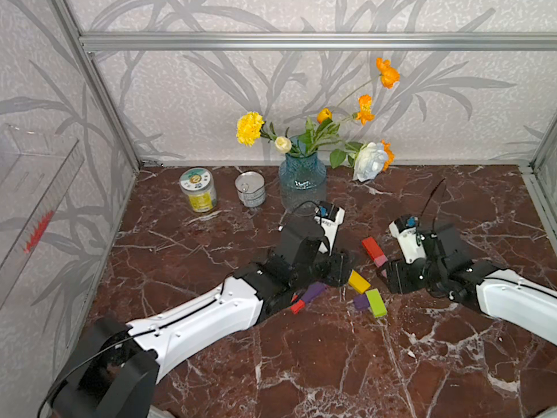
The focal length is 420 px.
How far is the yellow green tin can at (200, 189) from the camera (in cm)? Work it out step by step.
Actual size ≈ 12.5 cm
Opposite edges: (191, 167), (210, 211)
Size in pixels = √((210 - 191)² + (211 - 167)²) = 48 px
Depth = focal length · actual size / size in pixels = 420 · 12.5 / 48 = 109.4 cm
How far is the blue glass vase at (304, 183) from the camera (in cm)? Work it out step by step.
Actual size ≈ 11.7 cm
Opposite edges: (280, 183), (327, 183)
Size in pixels = 327 - 280 = 47 px
Depth = focal length · actual size / size in pixels = 420 · 11.7 / 47 = 104.6 cm
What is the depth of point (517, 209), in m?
1.135
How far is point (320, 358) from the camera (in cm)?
88.0
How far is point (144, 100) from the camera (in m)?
1.102
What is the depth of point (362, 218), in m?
1.110
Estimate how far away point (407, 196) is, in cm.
116.1
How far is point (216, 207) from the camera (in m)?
1.135
